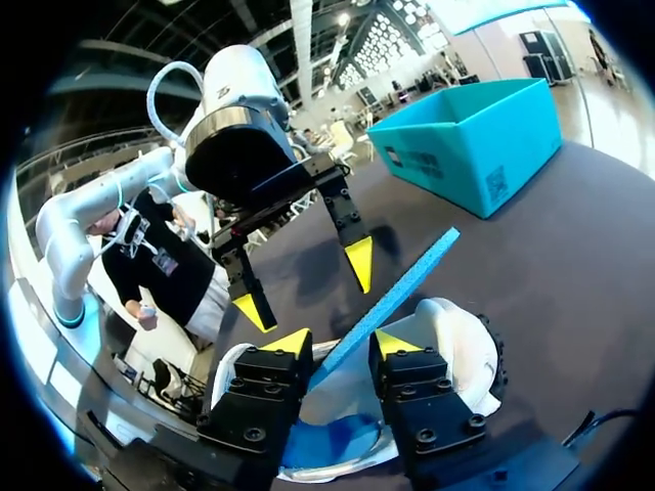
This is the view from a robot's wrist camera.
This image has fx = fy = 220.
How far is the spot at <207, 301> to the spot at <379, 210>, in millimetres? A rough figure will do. 893
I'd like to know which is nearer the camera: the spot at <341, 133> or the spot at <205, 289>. spot at <205, 289>
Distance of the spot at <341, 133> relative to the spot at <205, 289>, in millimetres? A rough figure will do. 2460
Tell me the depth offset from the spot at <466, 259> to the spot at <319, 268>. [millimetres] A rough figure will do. 196
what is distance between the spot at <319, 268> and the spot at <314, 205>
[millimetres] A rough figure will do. 407
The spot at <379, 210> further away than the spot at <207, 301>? nope
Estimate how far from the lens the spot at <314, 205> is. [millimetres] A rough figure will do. 779
